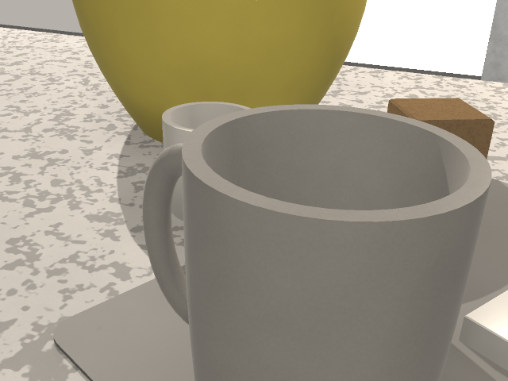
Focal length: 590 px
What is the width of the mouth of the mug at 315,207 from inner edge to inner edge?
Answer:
7 centimetres
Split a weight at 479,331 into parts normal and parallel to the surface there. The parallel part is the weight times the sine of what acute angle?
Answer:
90 degrees
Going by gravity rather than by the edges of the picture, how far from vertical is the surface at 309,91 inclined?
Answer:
25 degrees
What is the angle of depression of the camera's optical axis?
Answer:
26 degrees
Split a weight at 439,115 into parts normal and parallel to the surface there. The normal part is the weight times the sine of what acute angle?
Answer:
90 degrees
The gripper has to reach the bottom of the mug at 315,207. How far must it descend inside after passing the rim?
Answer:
9 centimetres
